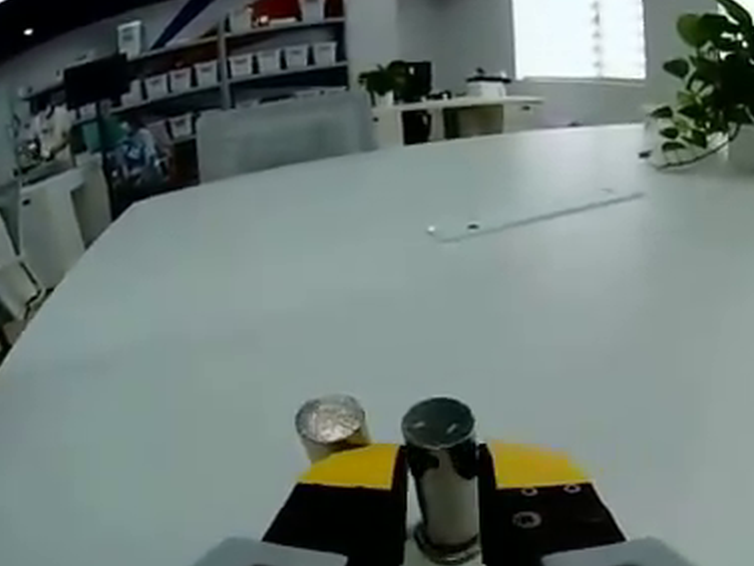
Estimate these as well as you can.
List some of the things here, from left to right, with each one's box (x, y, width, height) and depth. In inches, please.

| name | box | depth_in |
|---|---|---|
| white storage bin | [118, 20, 24, 38] | 141.7 |
| gray office chair | [197, 90, 178, 93] | 37.4 |
| white storage bin | [255, 48, 26, 26] | 169.5 |
| white storage bin | [283, 44, 26, 26] | 173.6 |
| white storage bin | [313, 42, 24, 24] | 178.4 |
| green potted plant | [359, 60, 48, 46] | 122.3 |

